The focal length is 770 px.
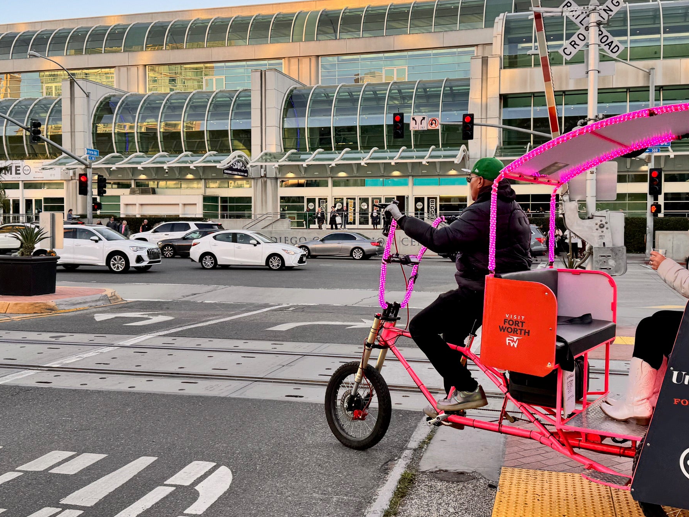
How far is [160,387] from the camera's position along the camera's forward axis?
7.79 metres

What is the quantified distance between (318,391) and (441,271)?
59.9ft

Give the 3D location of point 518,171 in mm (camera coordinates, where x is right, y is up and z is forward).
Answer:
(1143, 572, 5034)

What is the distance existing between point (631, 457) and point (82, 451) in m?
3.76

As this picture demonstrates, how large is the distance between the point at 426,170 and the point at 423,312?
134 ft

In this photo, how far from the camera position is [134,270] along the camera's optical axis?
2521 cm

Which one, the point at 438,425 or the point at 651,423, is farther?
the point at 438,425

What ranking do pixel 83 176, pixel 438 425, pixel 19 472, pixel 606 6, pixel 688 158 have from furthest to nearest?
pixel 83 176 → pixel 688 158 → pixel 606 6 → pixel 438 425 → pixel 19 472

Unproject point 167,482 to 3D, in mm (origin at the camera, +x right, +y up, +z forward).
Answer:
(-1128, -1430, 4934)

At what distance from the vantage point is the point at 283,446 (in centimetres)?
575

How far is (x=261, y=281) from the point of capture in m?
21.7

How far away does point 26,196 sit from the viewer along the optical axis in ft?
184

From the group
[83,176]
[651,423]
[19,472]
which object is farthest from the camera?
[83,176]

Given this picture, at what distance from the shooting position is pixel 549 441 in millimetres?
4516

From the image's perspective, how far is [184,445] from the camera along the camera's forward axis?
5.77 meters

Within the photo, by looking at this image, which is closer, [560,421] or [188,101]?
[560,421]

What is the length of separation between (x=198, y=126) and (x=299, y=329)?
40146 millimetres

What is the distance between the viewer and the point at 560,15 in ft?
148

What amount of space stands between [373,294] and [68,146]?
1580 inches

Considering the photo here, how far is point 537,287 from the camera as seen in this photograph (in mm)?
4338

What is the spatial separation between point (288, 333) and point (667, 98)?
124 ft

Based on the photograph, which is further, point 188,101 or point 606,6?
point 188,101

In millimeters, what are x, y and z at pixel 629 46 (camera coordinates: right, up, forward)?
(15837, 11789, 42379)
